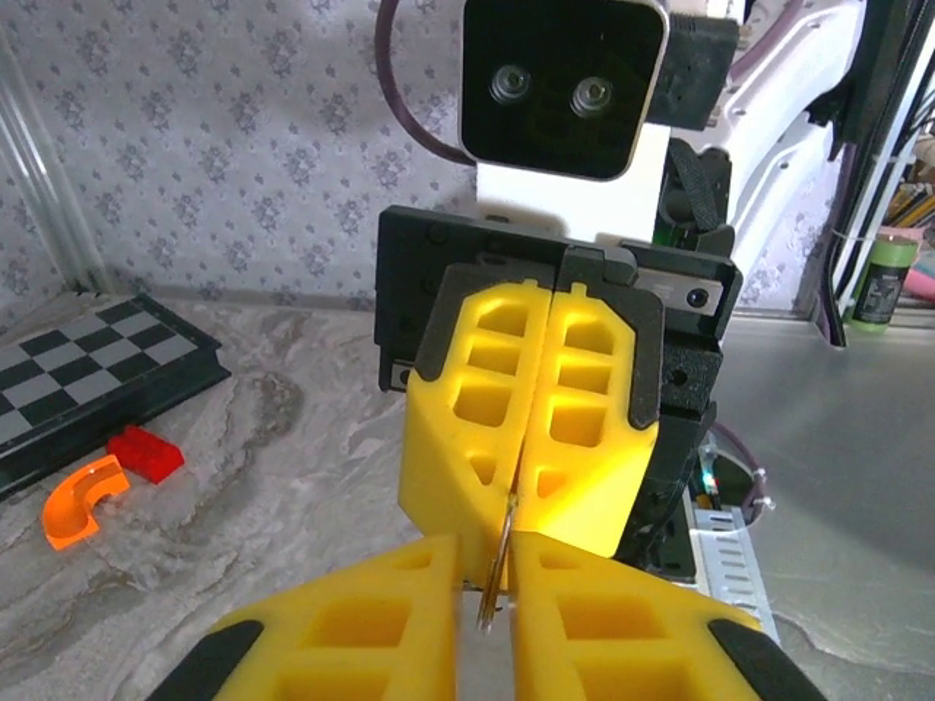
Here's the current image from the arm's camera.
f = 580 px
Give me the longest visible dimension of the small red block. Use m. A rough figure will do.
0.06 metres
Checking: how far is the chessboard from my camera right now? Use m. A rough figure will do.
0.56 metres
